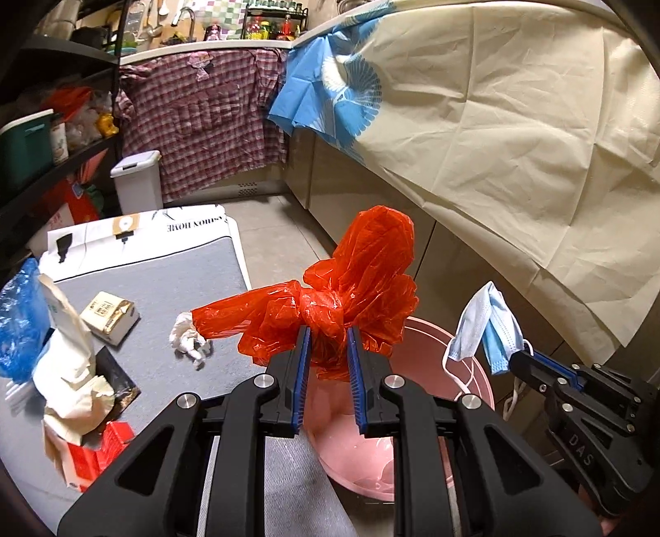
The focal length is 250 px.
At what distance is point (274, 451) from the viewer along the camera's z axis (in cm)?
15.4

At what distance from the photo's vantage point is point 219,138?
3.127 feet

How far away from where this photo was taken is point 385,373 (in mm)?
84

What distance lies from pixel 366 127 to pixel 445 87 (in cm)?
19.1

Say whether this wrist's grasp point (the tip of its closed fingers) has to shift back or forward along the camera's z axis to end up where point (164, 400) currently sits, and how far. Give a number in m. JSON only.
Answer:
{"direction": "forward", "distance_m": 0.042}

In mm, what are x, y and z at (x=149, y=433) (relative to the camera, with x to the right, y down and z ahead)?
(-51, 46, 46)

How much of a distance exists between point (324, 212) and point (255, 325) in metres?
0.756

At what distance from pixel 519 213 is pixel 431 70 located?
0.257 meters

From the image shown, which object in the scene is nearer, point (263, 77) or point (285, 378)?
point (285, 378)

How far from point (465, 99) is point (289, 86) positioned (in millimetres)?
665

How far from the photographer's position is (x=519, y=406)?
283 mm

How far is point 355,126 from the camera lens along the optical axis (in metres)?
0.461

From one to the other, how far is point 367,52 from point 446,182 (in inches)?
13.09

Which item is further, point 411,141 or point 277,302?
point 411,141

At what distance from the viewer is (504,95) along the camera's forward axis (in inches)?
8.08

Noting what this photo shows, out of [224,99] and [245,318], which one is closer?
[245,318]

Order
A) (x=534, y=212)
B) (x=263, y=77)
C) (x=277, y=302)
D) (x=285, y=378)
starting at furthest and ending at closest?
1. (x=263, y=77)
2. (x=534, y=212)
3. (x=277, y=302)
4. (x=285, y=378)

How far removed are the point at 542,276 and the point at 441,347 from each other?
181 millimetres

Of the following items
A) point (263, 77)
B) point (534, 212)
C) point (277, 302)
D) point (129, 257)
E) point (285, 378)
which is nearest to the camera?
point (285, 378)

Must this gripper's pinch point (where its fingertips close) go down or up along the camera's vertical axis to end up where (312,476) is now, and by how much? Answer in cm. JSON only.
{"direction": "down", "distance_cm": 11.6}

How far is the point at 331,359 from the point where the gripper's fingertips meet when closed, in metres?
0.013

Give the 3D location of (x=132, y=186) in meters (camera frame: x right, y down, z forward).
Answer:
(-0.760, -0.316, 0.715)

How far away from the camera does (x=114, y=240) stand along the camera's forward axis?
331 mm

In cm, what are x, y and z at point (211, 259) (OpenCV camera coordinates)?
(-16.7, -1.4, 32.9)

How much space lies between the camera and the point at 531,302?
22.0 cm

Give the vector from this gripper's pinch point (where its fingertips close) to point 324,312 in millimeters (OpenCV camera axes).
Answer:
(-3, -14, -9)

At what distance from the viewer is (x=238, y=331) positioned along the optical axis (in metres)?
0.131
